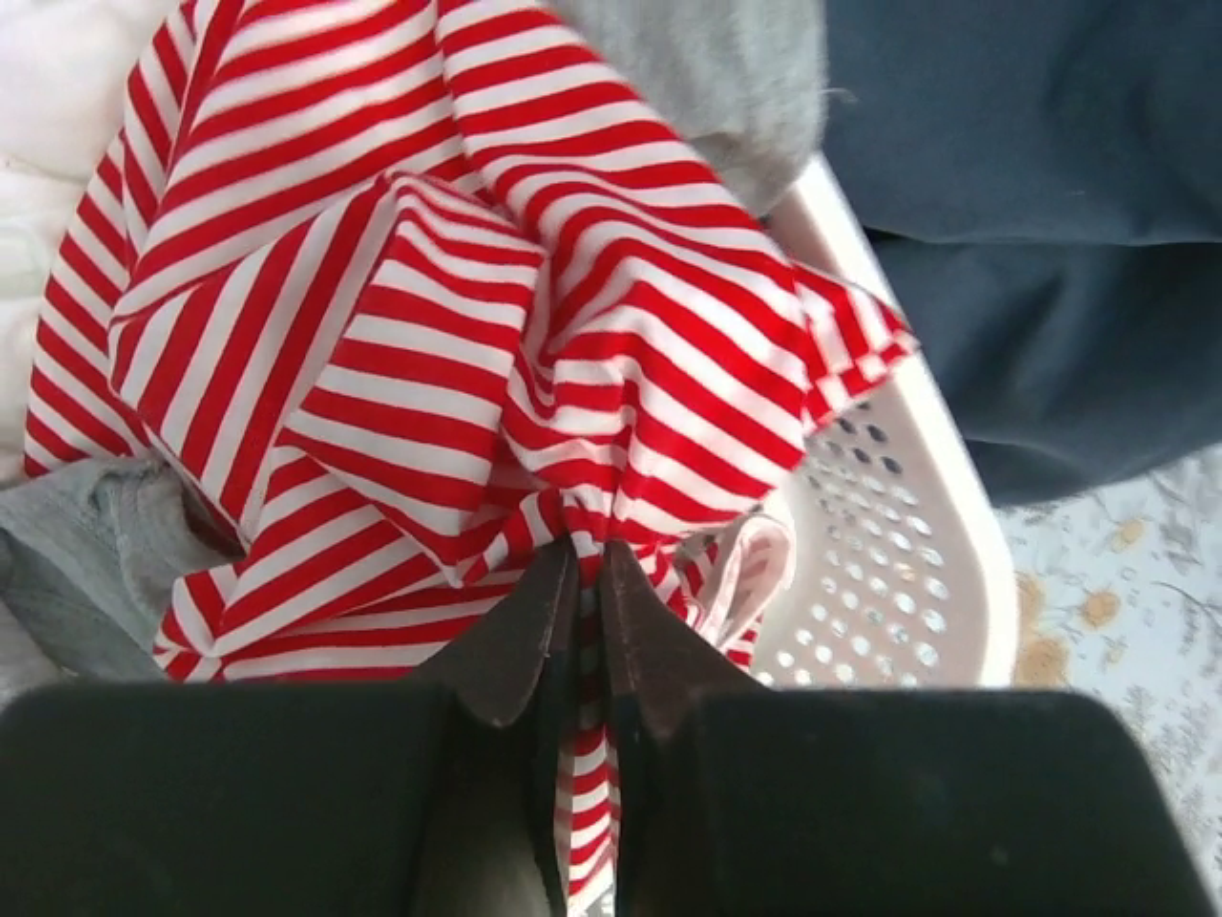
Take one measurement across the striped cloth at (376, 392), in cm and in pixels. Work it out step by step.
Actual size: about 15.5 cm
Endpoints: (165, 667), (619, 79)
Size in pixels = sqrt((619 - 165)^2 + (667 - 79)^2) = 743 px
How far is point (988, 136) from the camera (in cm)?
20.3
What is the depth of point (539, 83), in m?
0.153
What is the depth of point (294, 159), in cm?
15.9
